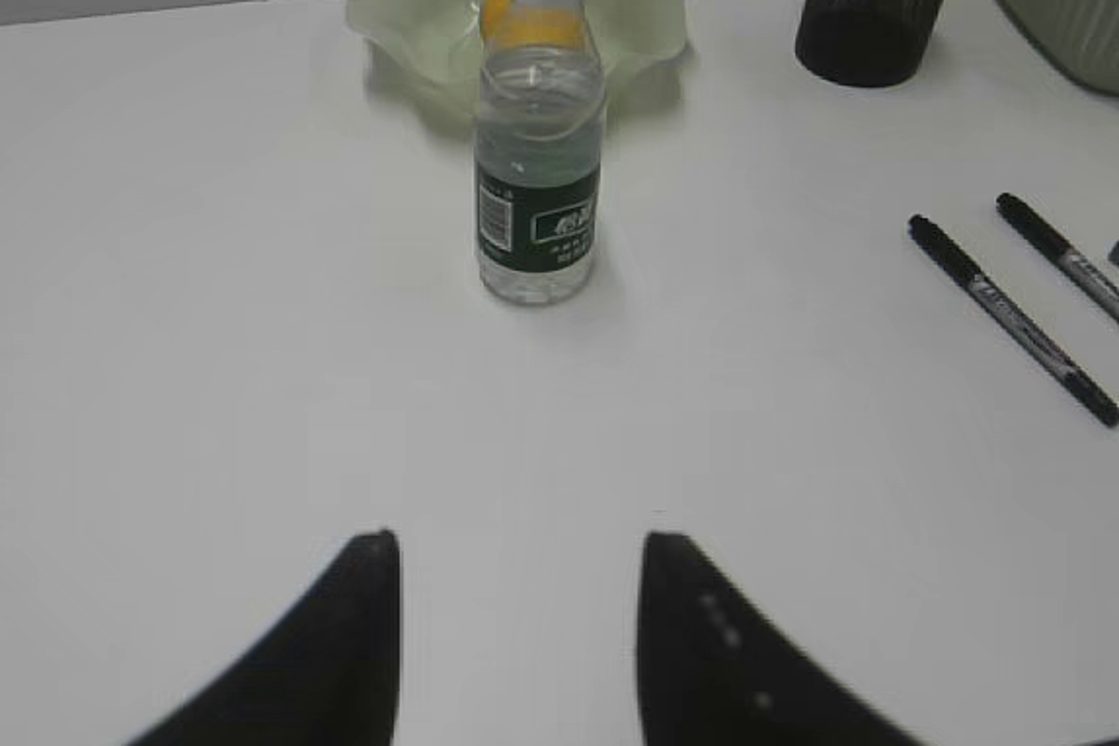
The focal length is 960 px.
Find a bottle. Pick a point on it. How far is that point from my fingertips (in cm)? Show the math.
Where the fingertips would meet: at (517, 629), depth ≈ 12.0 cm
Bottle: at (540, 102), depth ≈ 39.2 cm
Ahead = object depth − fingertip depth = 39.2 − 12.0 = 27.2 cm
Right of the fingertips ≈ 1.6 cm
Down from the fingertips ≈ -13.5 cm
Total distance = √(ahead² + right² + down²) = √(27.2² + 1.6² + (-13.5)²) = 30.4 cm
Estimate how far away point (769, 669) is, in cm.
8.6
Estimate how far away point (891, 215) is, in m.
0.517
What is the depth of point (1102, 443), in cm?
41.8
